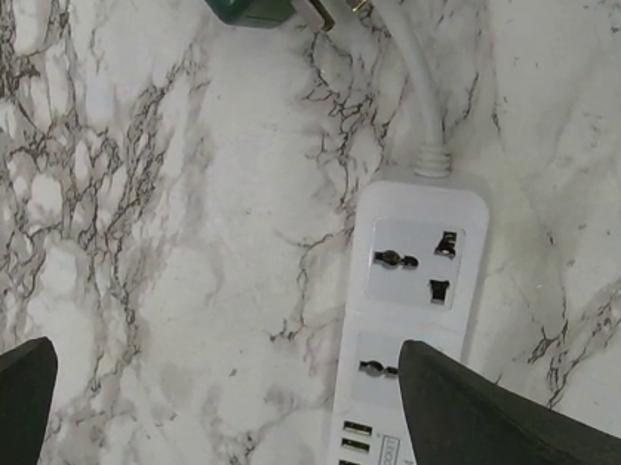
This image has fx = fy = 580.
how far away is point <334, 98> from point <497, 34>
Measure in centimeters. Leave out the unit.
6.6
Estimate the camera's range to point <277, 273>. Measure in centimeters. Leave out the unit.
28.1
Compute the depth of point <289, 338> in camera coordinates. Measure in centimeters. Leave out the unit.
28.9
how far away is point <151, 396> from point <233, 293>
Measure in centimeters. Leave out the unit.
9.1
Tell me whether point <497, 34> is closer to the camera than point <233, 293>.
Yes
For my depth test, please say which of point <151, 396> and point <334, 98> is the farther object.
point <151, 396>
